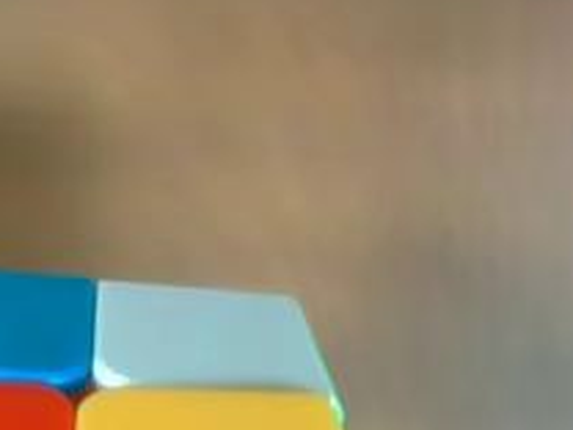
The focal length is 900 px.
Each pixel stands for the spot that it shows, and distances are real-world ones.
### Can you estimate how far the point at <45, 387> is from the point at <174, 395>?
12mm

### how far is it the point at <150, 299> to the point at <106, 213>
135mm

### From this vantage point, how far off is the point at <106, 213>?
232mm

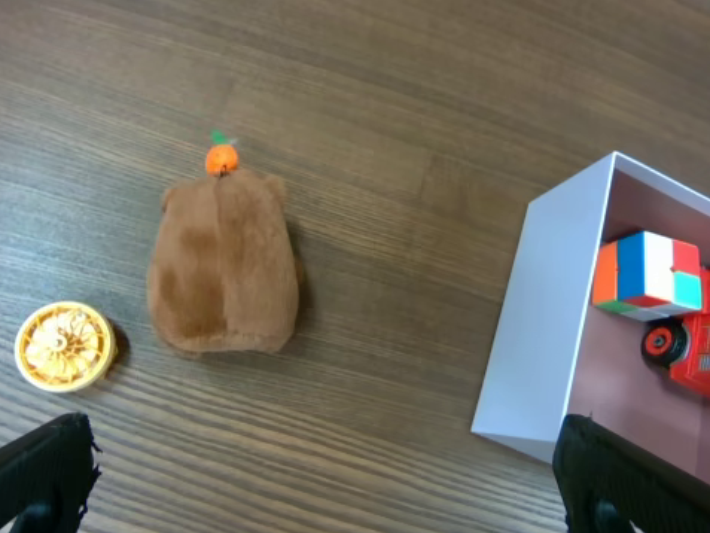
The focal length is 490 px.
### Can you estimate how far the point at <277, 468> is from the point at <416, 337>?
128mm

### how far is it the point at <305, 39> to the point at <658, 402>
398mm

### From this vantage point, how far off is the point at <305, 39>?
386mm

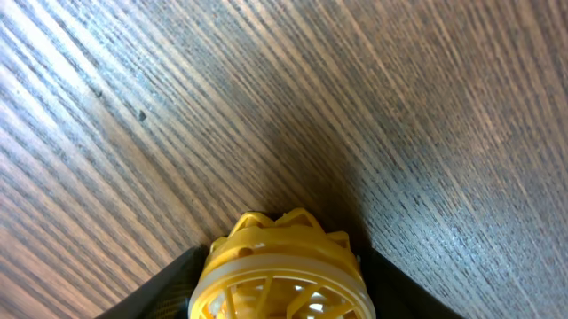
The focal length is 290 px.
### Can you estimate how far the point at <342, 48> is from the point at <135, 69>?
52mm

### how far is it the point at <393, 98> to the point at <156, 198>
74mm

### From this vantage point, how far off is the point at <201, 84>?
74mm

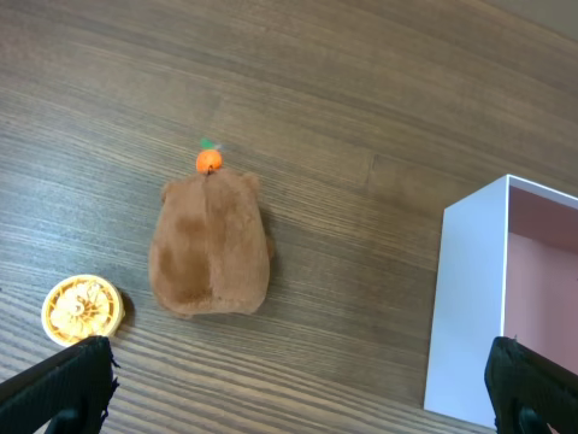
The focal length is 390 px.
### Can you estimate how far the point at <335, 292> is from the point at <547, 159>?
309mm

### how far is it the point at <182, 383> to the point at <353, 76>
340mm

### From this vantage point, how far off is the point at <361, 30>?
444mm

